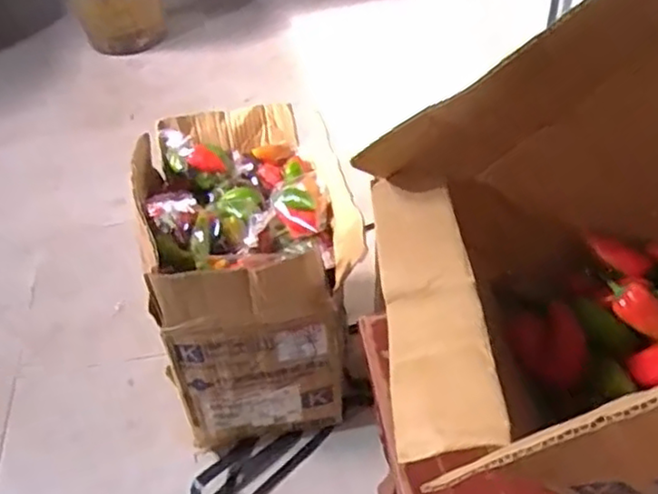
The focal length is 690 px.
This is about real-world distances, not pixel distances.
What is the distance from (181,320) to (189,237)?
12.9 centimetres

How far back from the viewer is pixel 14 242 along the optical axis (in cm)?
156.6

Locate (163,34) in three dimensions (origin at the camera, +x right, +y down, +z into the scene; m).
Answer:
(-0.558, -0.719, 2.320)

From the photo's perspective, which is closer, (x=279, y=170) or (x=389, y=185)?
(x=389, y=185)

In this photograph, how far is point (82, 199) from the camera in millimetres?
1702

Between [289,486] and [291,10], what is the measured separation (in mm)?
2132

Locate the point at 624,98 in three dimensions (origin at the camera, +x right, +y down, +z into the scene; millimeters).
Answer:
(244, -122, 567)

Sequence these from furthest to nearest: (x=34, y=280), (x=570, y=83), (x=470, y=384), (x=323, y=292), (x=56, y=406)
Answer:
1. (x=34, y=280)
2. (x=56, y=406)
3. (x=323, y=292)
4. (x=570, y=83)
5. (x=470, y=384)

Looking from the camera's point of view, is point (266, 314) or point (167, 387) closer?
point (266, 314)

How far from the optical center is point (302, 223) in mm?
1042

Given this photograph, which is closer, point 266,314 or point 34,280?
point 266,314

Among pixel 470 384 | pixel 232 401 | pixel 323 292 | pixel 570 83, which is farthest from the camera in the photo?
pixel 232 401

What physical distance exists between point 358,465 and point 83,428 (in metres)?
0.50

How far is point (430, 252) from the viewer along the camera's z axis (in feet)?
1.72

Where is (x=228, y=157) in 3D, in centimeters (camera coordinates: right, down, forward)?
(-17.1, -15.2, 116.4)

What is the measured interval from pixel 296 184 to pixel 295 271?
0.774 ft

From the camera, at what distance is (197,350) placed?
3.326 ft

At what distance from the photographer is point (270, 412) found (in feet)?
3.73

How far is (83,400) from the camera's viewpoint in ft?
4.23

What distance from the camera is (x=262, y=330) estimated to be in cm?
99.9

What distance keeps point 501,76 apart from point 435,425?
0.795 feet

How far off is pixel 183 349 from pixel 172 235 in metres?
0.17

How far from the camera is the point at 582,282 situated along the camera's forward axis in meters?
0.63
